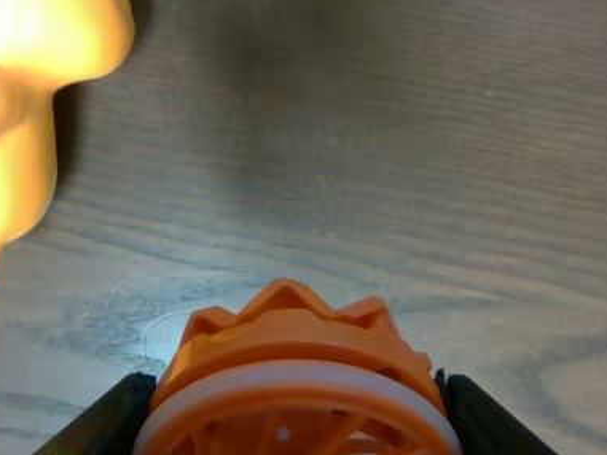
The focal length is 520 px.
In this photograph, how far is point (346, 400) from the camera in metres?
0.068

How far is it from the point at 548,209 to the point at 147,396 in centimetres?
22.4

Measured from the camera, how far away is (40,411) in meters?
0.238

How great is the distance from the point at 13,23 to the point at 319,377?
165mm

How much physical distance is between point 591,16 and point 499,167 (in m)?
0.084

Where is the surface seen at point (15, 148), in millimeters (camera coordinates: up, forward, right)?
(28, 177, -101)

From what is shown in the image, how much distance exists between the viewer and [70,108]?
0.743ft

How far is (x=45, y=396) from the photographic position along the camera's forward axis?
23.8cm

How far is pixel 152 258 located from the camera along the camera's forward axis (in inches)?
9.30

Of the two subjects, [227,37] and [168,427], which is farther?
[227,37]

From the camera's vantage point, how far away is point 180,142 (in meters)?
0.233

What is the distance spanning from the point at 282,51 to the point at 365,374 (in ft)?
0.631

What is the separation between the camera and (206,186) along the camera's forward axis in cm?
23.6

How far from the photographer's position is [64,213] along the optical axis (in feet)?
0.756

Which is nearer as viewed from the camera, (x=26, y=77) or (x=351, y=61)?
(x=26, y=77)

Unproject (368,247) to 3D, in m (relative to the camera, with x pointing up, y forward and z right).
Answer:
(-0.009, 0.246, 0.031)

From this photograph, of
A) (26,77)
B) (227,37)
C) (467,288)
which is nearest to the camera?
(26,77)

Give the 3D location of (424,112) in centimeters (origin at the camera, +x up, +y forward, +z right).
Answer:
(5.4, 24.3, 5.7)

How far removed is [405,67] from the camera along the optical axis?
0.240 metres

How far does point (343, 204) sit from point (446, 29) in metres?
0.095

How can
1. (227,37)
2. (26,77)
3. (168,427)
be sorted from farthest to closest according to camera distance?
(227,37), (26,77), (168,427)

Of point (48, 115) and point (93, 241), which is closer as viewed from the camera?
point (48, 115)

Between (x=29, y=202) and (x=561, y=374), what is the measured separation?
257 mm
